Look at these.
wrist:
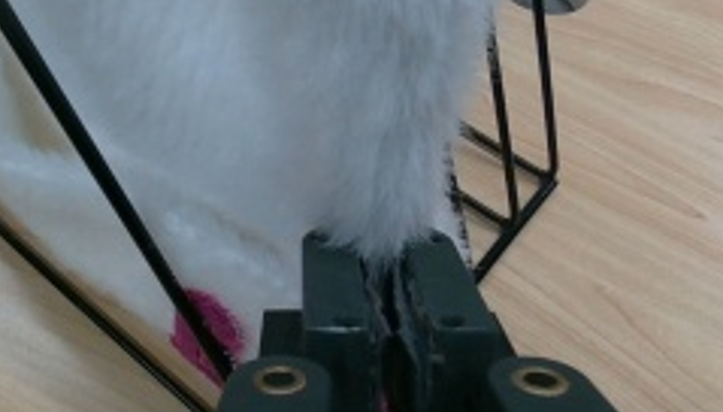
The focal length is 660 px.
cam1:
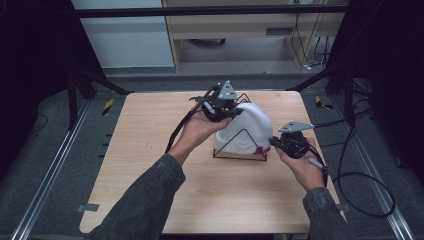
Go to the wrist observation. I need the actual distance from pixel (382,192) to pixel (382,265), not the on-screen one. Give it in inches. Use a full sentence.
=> The distance separating pixel (382,192) and pixel (382,265) is roughly 0.5 in.
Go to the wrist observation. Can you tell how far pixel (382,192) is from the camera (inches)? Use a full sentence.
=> Relative to the camera, pixel (382,192) sits at a depth of 3.8 in.
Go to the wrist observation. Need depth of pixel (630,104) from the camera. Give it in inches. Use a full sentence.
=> Seen from the camera, pixel (630,104) lies at a depth of 11.9 in.
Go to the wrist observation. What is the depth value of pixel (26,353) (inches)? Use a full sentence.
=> By my estimate, pixel (26,353) is 7.9 in from the camera.
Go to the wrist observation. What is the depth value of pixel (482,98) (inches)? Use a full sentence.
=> The distance from the camera to pixel (482,98) is 11.6 in.
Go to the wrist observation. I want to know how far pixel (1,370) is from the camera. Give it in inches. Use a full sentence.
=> Pixel (1,370) sits 7.8 in from the camera.
